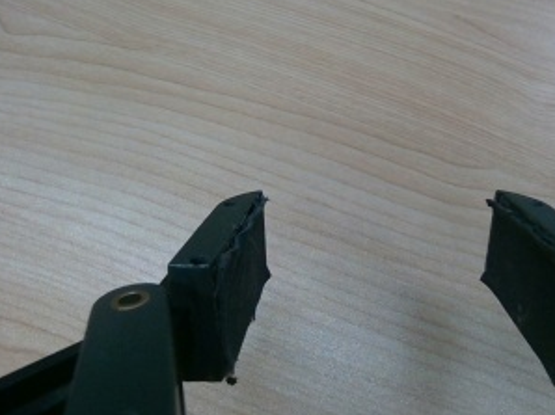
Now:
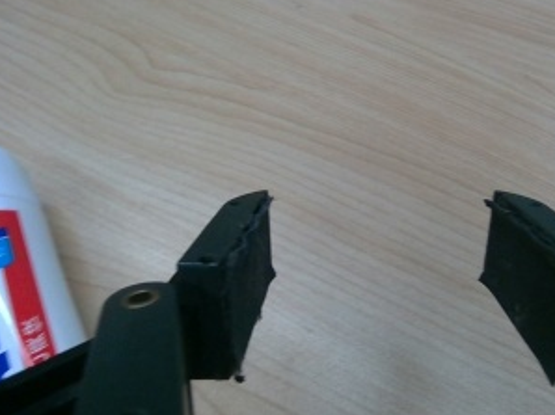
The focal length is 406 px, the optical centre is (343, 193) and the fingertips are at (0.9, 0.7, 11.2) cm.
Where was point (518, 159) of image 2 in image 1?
[449, 106]
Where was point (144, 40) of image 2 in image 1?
out of view
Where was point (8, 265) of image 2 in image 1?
out of view
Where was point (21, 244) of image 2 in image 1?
out of view
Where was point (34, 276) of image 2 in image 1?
out of view
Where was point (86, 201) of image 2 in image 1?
out of view
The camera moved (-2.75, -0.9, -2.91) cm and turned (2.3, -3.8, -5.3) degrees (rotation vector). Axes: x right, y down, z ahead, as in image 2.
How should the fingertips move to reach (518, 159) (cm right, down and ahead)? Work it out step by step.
In image 1: (449, 106)
Lens distortion: small
Corrected for the turn = (449, 106) rotated by (-2.3, 3.8, 5.3) degrees = (484, 133)
Disparity in x = 484 - 518 = -34 px
Pixels from centre = 484 - 343 = 141 px
Depth = (focal length × move right - pixels from centre × move ahead) / disparity = (406 × (-2.75) - 141 × (-2.91)) / (-34) = (-1116.5 - (-410.31)) / (-34) = -706.19 / (-34) = 20.8 cm
Right of the camera = (x - centre x) × depth / focal length = (518 - 343) × 20.8 / 406 = 9.0 cm
Down from the camera = (y - centre y) × depth / focal length = (159 - 193) × 20.8 / 406 = -1.7 cm
Offset = (right, down, depth) - fingertips = (9.0, -1.7, 20.8) - (0.9, 0.7, 11.2) = (8.1, -2.4, 9.6) cm
Between the fingers? no
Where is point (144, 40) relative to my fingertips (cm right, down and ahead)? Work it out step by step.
In image 1: out of view, so can't triangulate
Estimated depth ≈ 23.8 cm
Right of the camera ≈ -11.8 cm
Down from the camera ≈ -9.1 cm
Offset = (right, down, depth) - fingertips = (-11.8, -9.1, 23.8) - (0.9, 0.7, 11.2) = (-12.7, -9.8, 12.6) cm
Between the fingers? no
